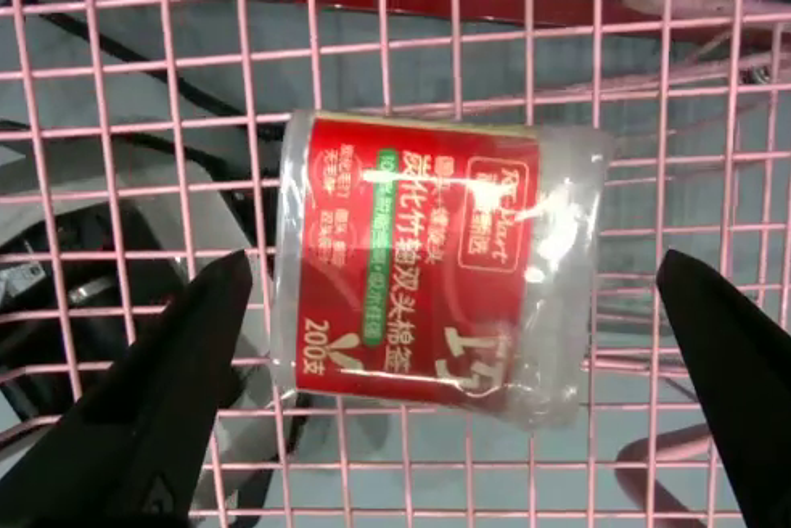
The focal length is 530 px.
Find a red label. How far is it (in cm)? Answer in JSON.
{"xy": [428, 266], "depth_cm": 14.1}
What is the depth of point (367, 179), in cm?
13.8
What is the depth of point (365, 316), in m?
0.144
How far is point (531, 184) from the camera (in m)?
0.136
